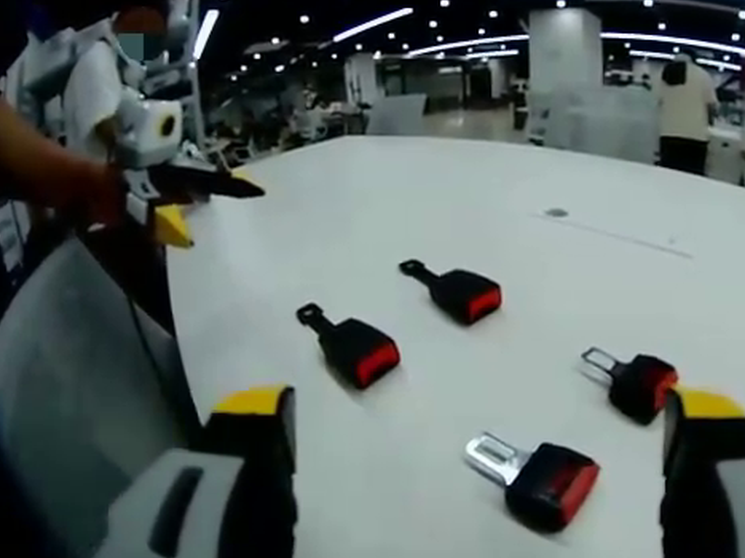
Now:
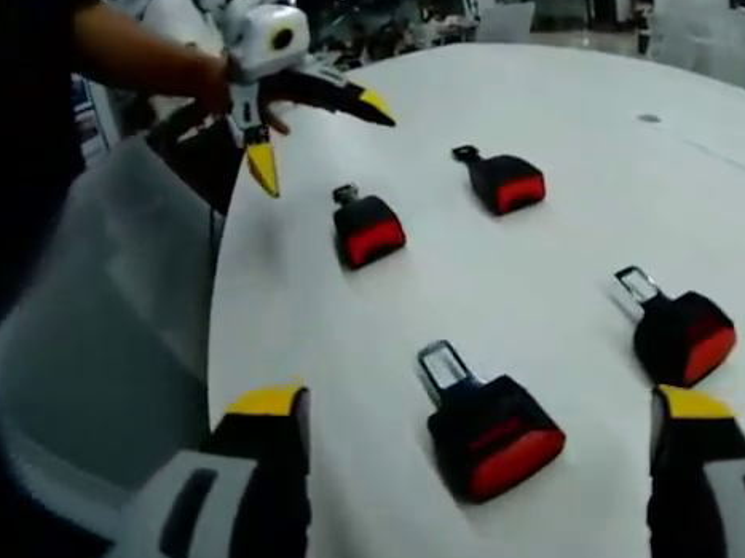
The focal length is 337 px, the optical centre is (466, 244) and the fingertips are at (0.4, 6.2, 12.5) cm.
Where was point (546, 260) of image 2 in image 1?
[522, 356]
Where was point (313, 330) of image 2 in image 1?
[348, 451]
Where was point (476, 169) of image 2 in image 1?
[435, 285]
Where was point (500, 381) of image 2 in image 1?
[543, 447]
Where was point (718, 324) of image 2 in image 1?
[666, 372]
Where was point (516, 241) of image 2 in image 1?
[489, 345]
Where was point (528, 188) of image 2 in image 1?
[491, 300]
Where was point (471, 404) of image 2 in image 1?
[532, 465]
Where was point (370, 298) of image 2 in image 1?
[388, 413]
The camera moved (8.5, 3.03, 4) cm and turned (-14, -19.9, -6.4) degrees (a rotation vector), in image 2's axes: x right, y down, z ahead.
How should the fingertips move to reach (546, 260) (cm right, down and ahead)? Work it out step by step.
In image 1: (522, 356)
Lens distortion: small
With the camera's turn undone = (522, 356) rotated by (14, 19.9, 6.4) degrees = (639, 290)
Parallax in x = 639 - 546 = 93 px
Pixels from centre = 639 - 466 = 173 px
Depth = (focal length · move right - pixels from centre · move ahead) / parallax = (337 · 8.5 - 173 · 4) / 93 = (2864.5 - 692) / 93 = 2172.5 / 93 = 23.4 cm
Right of the camera = (x - centre x) · depth / focal length = (546 - 466) · 23.4 / 337 = 5.6 cm
Down from the camera = (y - centre y) · depth / focal length = (260 - 244) · 23.4 / 337 = 1.1 cm
From the fingertips = (right, down, depth) - fingertips = (5.6, 1.1, 23.4) - (0.4, 6.2, 12.5) = (5.2, -5.1, 10.9) cm
If I closed now, would that point be between the fingertips? no
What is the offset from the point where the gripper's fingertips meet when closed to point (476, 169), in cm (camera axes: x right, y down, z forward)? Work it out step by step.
In image 1: (435, 285)
Lens distortion: small
With the camera's turn undone = (435, 285) rotated by (14, 19.9, 6.4) degrees = (555, 205)
Parallax in x = 555 - 476 = 79 px
Pixels from centre = 555 - 466 = 89 px
Depth = (focal length · move right - pixels from centre · move ahead) / parallax = (337 · 8.5 - 89 · 4) / 79 = (2864.5 - 356) / 79 = 2508.5 / 79 = 31.8 cm
Right of the camera ≈ 0.9 cm
Down from the camera ≈ -7.2 cm
From the fingertips = (right, down, depth) - fingertips = (0.9, -7.2, 31.8) - (0.4, 6.2, 12.5) = (0.5, -13.4, 19.3) cm
If I closed now, would that point be between the fingertips? no
